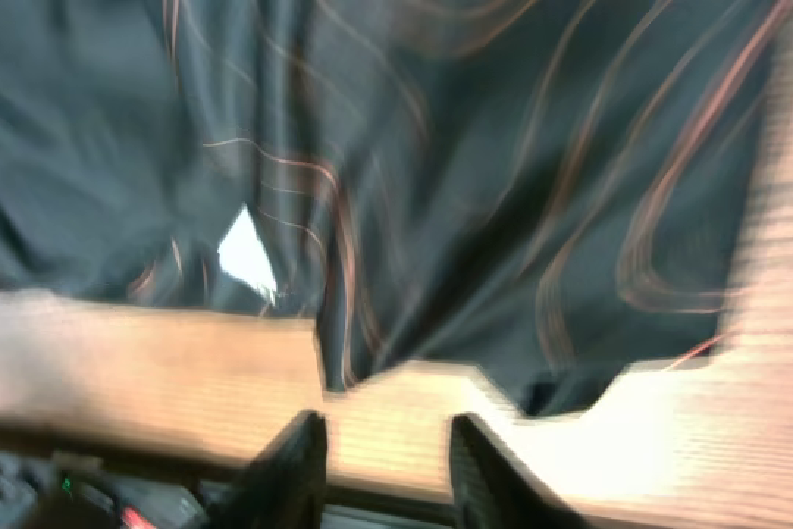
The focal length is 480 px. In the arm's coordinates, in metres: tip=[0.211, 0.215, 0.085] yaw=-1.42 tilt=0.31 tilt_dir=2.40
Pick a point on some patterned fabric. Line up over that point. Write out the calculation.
Patterned fabric: at (480, 155)
Spot straight below the gripper: (449, 221)
Gap right in the picture ≈ 0.008 m
Gap up in the picture ≈ 0.023 m
Picture right, in the arm's axes = (cos(yaw), sin(yaw)) = (cos(-1.42), sin(-1.42)) = (0.150, -0.989)
Picture up, in the arm's axes = (-sin(yaw), cos(yaw)) = (0.989, 0.150)
Move = gap right × picture right + gap up × picture up = 0.008 × (0.150, -0.989) + 0.023 × (0.989, 0.150) = (0.024, -0.004) m
New position = tip + move = (0.211, 0.215) + (0.024, -0.004) = (0.235, 0.211) m
Length of the move = √(0.024² + (-0.004)²) = 0.024 m
Lined up already (within 0.02 m)? 0.024 ≥ 0.02, so no
